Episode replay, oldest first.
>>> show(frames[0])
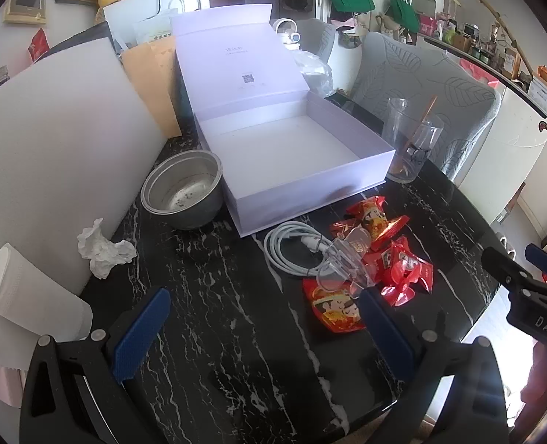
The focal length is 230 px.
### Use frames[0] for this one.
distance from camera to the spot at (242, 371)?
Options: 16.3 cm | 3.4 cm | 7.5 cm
16.3 cm

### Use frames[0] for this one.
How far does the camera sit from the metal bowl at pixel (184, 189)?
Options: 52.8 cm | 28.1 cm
28.1 cm

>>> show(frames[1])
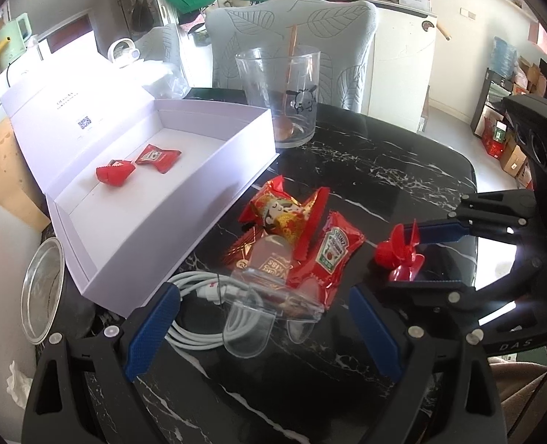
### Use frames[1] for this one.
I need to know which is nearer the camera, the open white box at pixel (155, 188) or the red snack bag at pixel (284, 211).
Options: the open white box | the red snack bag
the red snack bag

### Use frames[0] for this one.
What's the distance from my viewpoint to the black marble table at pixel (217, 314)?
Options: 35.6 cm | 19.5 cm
19.5 cm

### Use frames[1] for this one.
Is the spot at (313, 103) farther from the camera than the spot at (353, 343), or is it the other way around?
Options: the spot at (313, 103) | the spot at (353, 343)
the spot at (313, 103)

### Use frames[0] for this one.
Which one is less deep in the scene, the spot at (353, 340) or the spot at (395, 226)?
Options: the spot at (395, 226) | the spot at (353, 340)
the spot at (353, 340)

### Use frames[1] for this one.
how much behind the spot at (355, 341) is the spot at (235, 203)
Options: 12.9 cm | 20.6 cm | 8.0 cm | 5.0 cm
8.0 cm

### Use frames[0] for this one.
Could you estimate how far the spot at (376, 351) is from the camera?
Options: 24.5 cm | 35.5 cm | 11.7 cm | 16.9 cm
16.9 cm

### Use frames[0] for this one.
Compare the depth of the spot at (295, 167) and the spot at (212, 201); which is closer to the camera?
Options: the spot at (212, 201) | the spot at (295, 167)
the spot at (212, 201)

